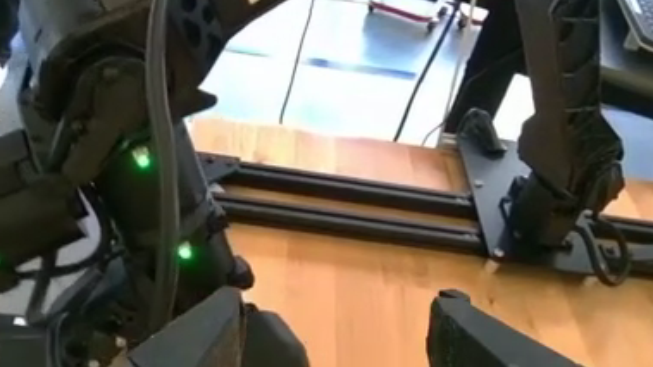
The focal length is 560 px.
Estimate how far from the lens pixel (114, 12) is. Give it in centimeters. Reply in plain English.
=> Depth: 22.5 cm.
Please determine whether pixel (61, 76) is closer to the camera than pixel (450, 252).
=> Yep.
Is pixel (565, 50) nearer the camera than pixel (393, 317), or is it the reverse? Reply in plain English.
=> The nearer one is pixel (565, 50).
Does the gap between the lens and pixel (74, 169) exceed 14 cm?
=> Yep.
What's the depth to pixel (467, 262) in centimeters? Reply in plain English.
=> It's roughly 58.5 cm from the lens.
